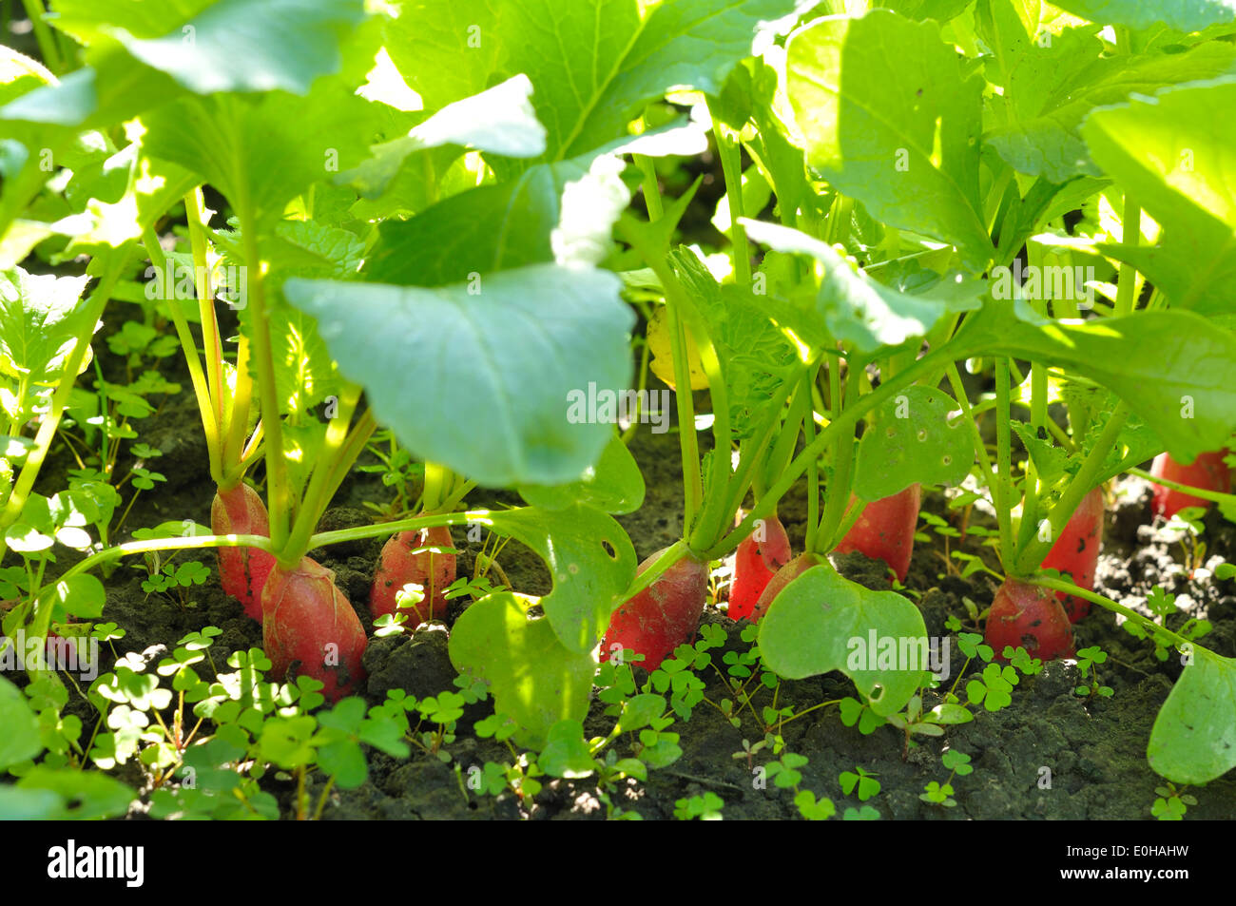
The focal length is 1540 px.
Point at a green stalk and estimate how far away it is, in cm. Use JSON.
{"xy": [266, 388], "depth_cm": 36.7}
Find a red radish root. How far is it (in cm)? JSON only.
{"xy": [242, 560], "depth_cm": 44.1}
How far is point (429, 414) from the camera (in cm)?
29.9
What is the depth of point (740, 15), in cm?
36.8
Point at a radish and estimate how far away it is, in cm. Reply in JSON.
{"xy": [312, 629], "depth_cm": 39.9}
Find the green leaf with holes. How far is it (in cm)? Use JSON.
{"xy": [847, 637], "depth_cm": 38.7}
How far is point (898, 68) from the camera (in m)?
0.372
